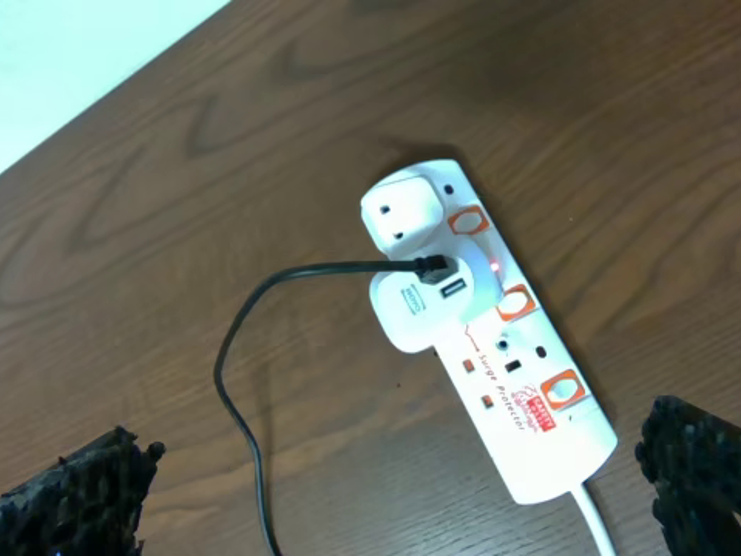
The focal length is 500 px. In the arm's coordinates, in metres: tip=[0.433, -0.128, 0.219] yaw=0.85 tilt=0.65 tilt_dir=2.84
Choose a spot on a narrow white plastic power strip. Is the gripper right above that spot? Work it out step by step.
Narrow white plastic power strip: pixel (473, 315)
Going straight down, the gripper lands at: (481, 391)
Error right in the picture ≈ 0.000 m
Error up in the picture ≈ 0.040 m
Picture right, in the arm's axes = (cos(yaw), sin(yaw)) = (cos(0.85), sin(0.85)) = (0.660, 0.751)
Picture up, in the arm's axes = (-sin(yaw), cos(yaw)) = (-0.751, 0.660)
Move = error right × picture right + error up × picture up = 0.000 × (0.660, 0.751) + 0.040 × (-0.751, 0.660) = (-0.030, 0.026) m
Goal = tip + move = (0.433, -0.128) + (-0.030, 0.026) = (0.403, -0.102) m
Distance to move = √((-0.030)² + 0.026²) = 0.040 m
Lined up (within 0.02 m)? 0.040 ≥ 0.02, so no
